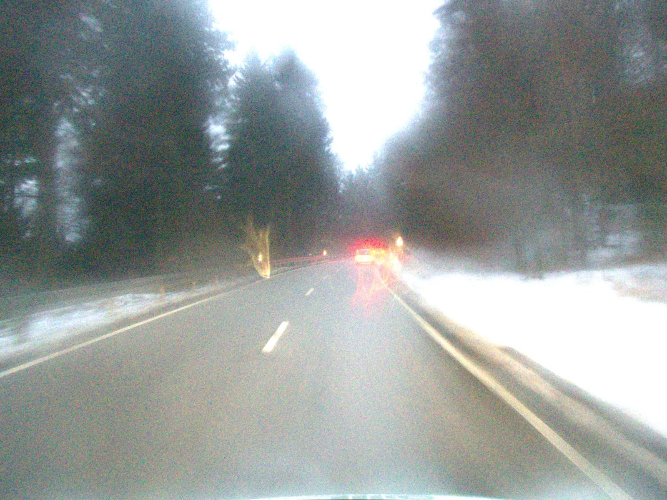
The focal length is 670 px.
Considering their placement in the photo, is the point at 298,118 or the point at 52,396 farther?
the point at 298,118

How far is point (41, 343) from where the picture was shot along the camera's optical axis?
34.6 ft

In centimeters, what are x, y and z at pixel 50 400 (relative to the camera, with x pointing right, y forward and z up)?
(-281, 677, -143)

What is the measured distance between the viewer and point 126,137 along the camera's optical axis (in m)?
28.9

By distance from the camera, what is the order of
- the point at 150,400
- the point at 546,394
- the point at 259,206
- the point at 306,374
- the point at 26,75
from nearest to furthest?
1. the point at 150,400
2. the point at 546,394
3. the point at 306,374
4. the point at 26,75
5. the point at 259,206

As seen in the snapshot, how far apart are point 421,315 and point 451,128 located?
20.3 meters

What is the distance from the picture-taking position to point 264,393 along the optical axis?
713 cm

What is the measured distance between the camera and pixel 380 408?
258 inches

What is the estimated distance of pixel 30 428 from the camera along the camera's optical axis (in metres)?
5.82

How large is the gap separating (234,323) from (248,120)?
27.3 meters

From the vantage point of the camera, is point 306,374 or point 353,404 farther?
point 306,374

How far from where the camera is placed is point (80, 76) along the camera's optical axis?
59.5 feet

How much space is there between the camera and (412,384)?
7.76 m

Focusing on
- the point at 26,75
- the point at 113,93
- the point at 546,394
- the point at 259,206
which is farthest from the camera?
the point at 259,206

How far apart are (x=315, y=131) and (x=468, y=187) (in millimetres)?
29377

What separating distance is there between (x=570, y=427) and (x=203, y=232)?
38.7 m

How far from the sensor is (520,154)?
25.3 metres

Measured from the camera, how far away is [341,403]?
272 inches

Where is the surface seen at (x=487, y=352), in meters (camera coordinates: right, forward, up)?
(2.34, 10.19, -1.49)

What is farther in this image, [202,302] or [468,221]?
[468,221]

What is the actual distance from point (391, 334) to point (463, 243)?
27.0 meters

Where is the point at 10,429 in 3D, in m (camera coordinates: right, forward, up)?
(-2.73, 5.77, -1.45)

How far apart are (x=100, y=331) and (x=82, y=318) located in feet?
12.5
